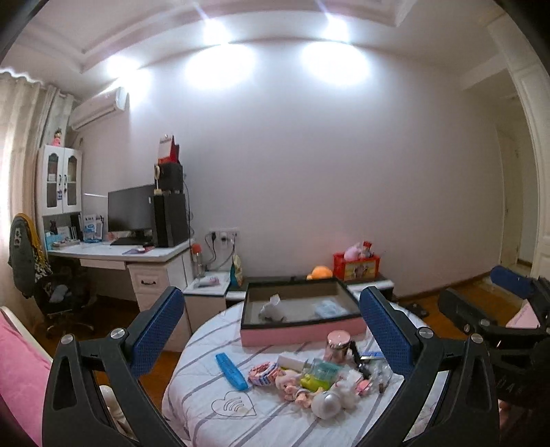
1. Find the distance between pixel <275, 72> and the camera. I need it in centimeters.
148.1 centimeters
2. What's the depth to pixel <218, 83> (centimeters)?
150.0 centimeters
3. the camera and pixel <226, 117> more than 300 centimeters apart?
No
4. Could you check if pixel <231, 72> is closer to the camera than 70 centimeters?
No
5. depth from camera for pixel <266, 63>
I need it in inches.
58.0 inches
